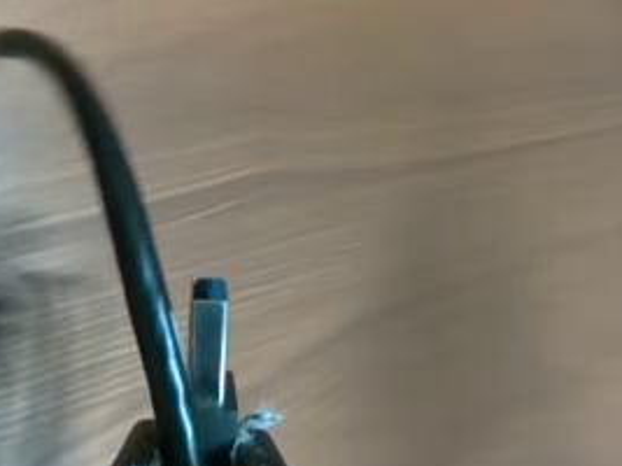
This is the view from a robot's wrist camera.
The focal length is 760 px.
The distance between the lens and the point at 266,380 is 45.2 cm.
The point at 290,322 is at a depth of 47.0 cm.
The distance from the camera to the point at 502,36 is 69.8 cm.
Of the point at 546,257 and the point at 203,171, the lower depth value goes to the point at 203,171.
